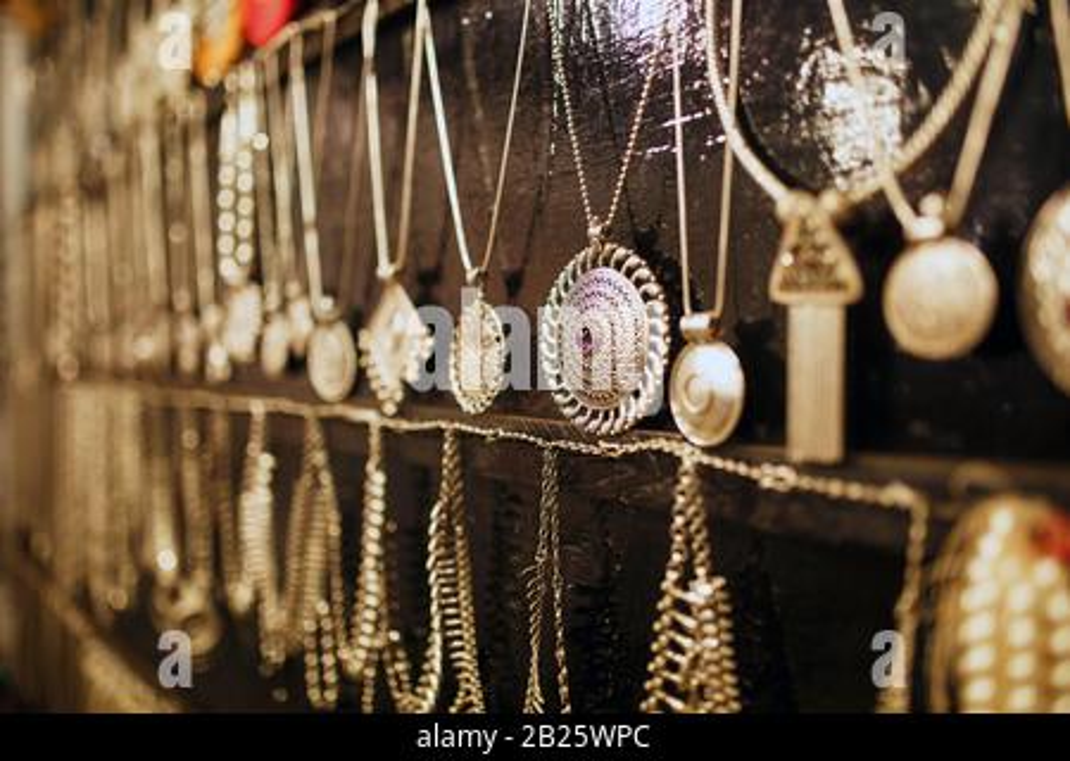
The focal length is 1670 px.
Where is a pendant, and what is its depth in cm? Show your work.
Location: (814, 324)
Edges: (812, 196), (821, 462)
Size in pixels = √((821 − 812)² + (462 − 196)²) = 266 px
Physical size ≈ 9.4 cm
Distance = focal length × physical size / size in pixels = 1670 × 9.4 / 266 = 59.0 cm
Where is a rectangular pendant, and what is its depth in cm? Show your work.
Location: (816, 384)
Edges: (816, 305), (816, 462)
Size in pixels = 462 − 305 = 157 px
Physical size ≈ 5.6 cm
Distance = focal length × physical size / size in pixels = 1670 × 5.6 / 157 = 59.6 cm
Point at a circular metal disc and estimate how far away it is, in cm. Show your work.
Location: (940, 298)
Edges: (923, 357), (957, 239)
Size in pixels = √((957 − 923)² + (357 − 239)²) = 123 px
Physical size ≈ 4.0 cm
Distance = focal length × physical size / size in pixels = 1670 × 4.0 / 123 = 54.3 cm
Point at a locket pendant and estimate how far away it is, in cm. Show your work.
Location: (605, 338)
Edges: (605, 434), (607, 243)
Size in pixels = √((607 − 605)² + (434 − 243)²) = 191 px
Physical size ≈ 7.9 cm
Distance = focal length × physical size / size in pixels = 1670 × 7.9 / 191 = 69.1 cm
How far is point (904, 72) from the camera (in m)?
0.594
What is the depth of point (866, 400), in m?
0.593
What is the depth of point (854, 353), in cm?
59.7
